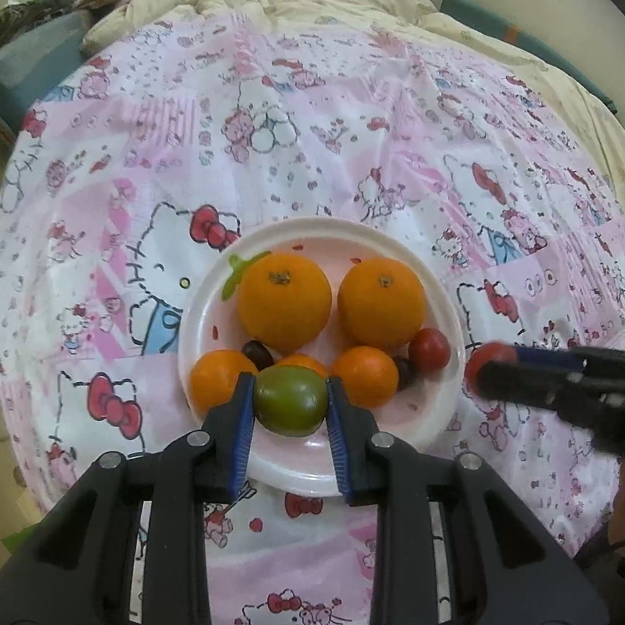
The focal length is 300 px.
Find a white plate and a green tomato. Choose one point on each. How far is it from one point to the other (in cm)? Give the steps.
White plate: at (296, 465), depth ≈ 16.7 cm
Green tomato: at (291, 395), depth ≈ 10.6 cm
Difference across the image ≈ 6.6 cm
Depth difference = 16.7 - 10.6 = 6.1 cm
Straight-line distance = √(difference across the image² + depth difference²) = √(6.6² + 6.1²) = 9.0 cm
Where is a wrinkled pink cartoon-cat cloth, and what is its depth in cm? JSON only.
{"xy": [200, 131], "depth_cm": 27.7}
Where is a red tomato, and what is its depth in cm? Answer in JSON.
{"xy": [430, 350], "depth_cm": 18.2}
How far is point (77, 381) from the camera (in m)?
0.163
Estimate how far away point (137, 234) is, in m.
0.216
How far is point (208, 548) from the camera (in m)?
0.143
